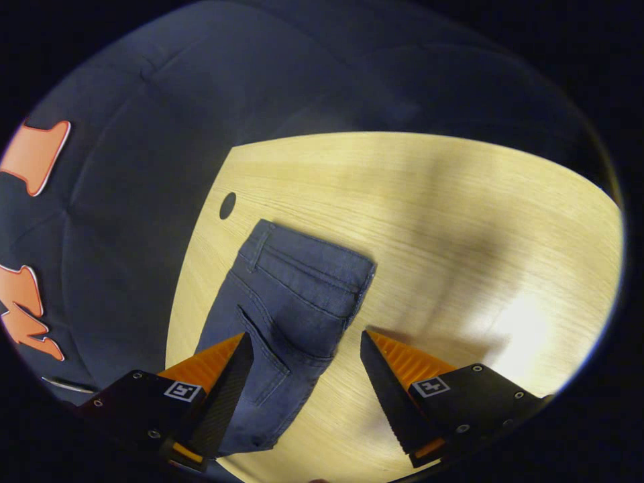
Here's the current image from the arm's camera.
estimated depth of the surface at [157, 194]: 33.5 centimeters
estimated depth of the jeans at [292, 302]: 18.2 centimeters
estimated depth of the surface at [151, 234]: 35.2 centimeters
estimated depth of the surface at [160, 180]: 32.9 centimeters
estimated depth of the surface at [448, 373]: 6.7 centimeters
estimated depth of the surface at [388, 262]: 15.5 centimeters
